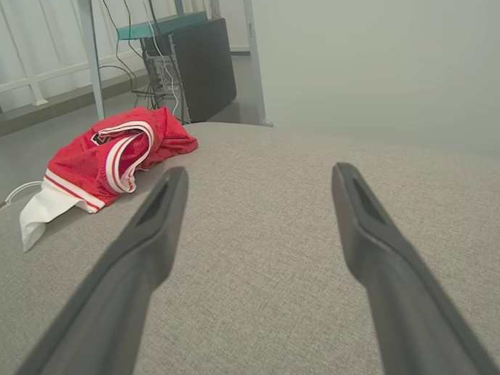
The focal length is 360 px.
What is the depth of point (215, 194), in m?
0.41
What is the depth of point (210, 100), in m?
1.88
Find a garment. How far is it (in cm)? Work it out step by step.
Position in the image: (134, 139)
Edge pixels: (20, 221), (174, 116)
Span in the image = √((174 - 20)² + (221 - 116)²) = 186 px
Actual span ≈ 23.0 cm
Depth = focal length × actual span / span in the image = 360 × 23.0 / 186 = 44.5 cm
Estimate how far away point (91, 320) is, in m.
0.06
